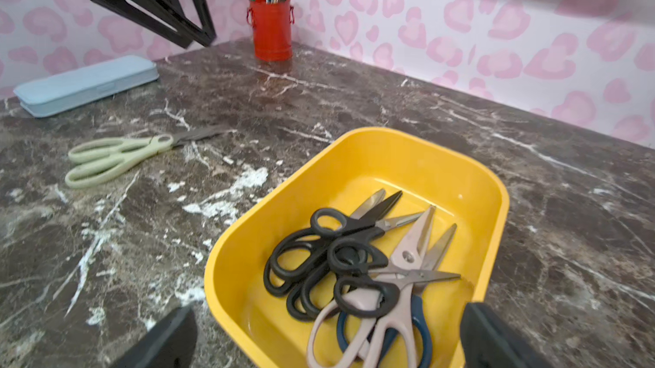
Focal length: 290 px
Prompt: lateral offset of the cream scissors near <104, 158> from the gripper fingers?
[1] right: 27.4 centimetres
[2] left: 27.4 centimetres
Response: 2

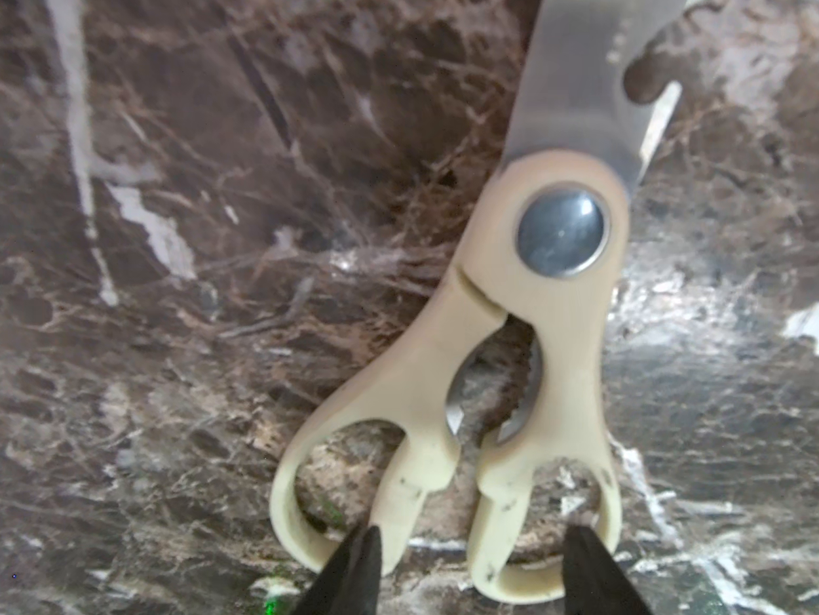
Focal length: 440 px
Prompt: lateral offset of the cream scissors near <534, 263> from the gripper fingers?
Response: right: 1.0 centimetres

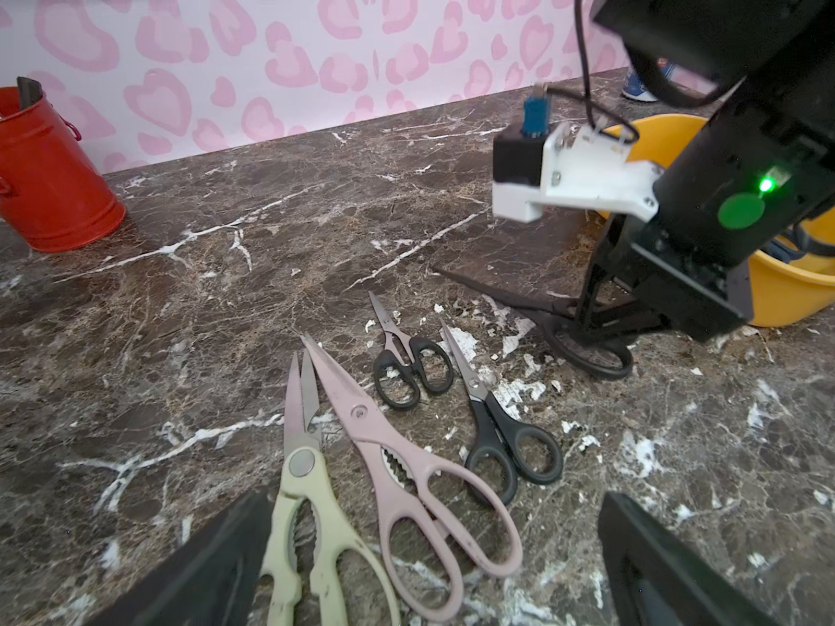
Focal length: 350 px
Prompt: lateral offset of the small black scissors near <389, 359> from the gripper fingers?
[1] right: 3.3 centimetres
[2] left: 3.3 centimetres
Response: 2

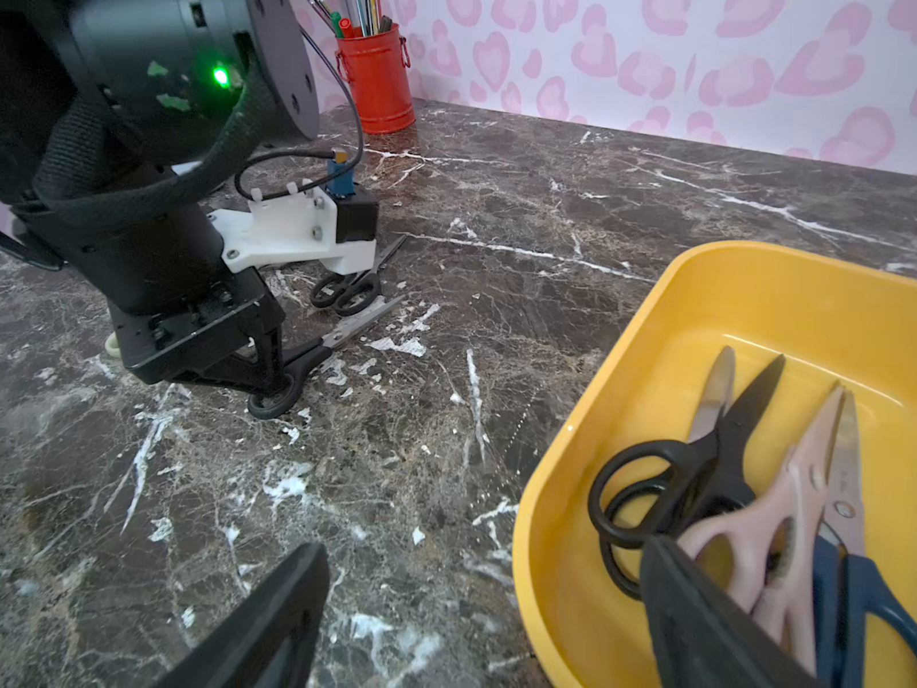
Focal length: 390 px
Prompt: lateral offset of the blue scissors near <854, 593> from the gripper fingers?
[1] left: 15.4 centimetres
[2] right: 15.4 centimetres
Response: 2

